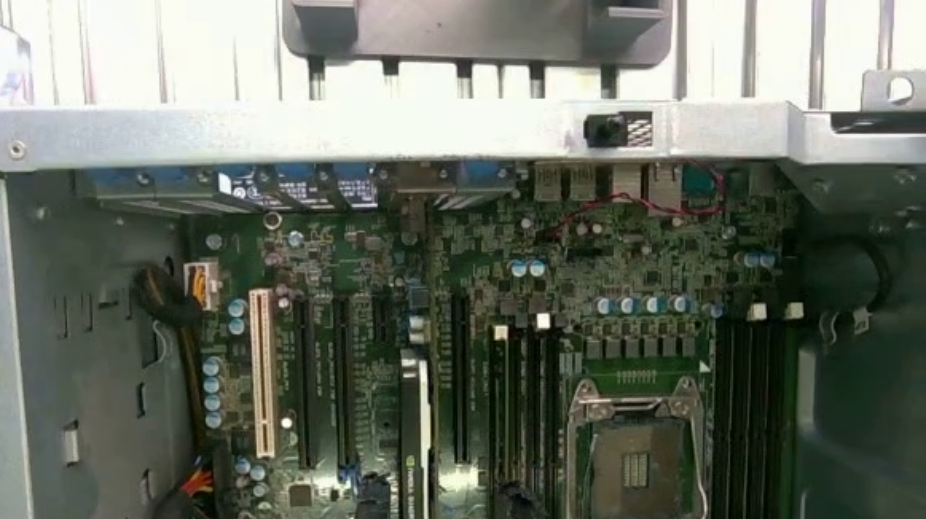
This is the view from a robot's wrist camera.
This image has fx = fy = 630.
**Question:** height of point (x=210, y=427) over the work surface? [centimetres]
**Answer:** ~2.1 cm

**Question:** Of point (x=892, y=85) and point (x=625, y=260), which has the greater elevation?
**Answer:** Point (x=892, y=85)

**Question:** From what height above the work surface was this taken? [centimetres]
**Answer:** ~34.8 cm

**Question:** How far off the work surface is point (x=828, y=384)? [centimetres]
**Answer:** ~3.6 cm

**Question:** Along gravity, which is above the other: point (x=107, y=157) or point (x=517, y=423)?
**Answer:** Point (x=107, y=157)

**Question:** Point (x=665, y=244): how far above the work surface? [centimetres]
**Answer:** ~2.0 cm

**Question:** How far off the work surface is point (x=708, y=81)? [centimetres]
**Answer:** ~0.0 cm

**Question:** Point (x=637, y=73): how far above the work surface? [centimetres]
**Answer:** ~0.0 cm

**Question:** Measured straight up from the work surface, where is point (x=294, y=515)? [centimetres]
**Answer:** ~1.8 cm

